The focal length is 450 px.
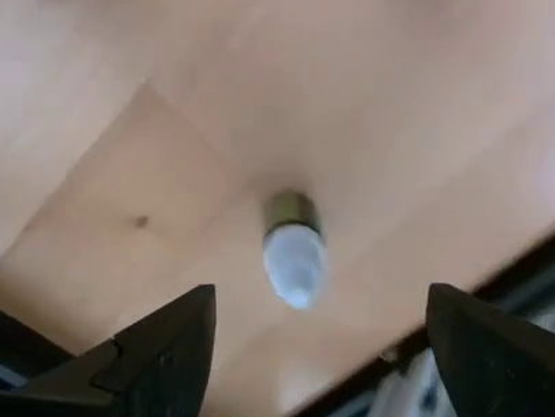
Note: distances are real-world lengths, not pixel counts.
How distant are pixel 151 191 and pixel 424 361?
102 mm

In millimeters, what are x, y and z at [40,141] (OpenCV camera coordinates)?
(-76, -21, 140)

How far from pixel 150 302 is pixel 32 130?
0.242ft

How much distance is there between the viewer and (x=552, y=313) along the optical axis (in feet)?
0.568

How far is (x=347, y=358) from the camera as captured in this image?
0.189m

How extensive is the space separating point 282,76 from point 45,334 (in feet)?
0.444

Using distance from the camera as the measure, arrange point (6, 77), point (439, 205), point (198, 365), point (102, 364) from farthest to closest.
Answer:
1. point (439, 205)
2. point (6, 77)
3. point (198, 365)
4. point (102, 364)

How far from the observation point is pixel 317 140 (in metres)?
0.145

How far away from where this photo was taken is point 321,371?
7.53 inches

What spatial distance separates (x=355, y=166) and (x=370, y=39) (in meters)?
0.040

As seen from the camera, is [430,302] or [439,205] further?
[439,205]

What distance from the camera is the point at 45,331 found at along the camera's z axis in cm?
17.2

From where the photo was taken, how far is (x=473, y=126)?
0.146 meters

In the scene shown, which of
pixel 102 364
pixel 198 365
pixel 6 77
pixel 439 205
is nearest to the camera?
pixel 102 364

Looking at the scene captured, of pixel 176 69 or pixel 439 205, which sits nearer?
pixel 176 69

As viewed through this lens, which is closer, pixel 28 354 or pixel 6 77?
pixel 6 77

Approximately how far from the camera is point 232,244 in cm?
16.1

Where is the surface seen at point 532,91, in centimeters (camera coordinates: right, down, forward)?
(8.0, -3.7, 14.2)

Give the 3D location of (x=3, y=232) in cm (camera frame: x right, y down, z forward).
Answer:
(-9.7, 0.8, 15.3)

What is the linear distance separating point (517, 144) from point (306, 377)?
0.124m

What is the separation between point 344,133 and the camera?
0.145 m

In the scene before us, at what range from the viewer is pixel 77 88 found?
0.440ft

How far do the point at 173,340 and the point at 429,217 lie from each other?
0.115 meters
